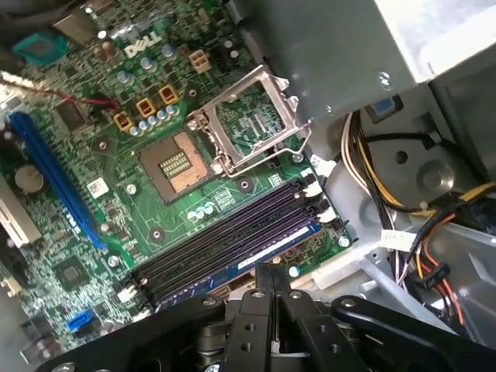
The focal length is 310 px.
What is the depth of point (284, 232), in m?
0.220
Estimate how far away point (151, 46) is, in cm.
21.0
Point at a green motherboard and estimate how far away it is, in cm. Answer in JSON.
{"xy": [143, 213], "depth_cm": 22.3}
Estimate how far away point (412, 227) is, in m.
0.231
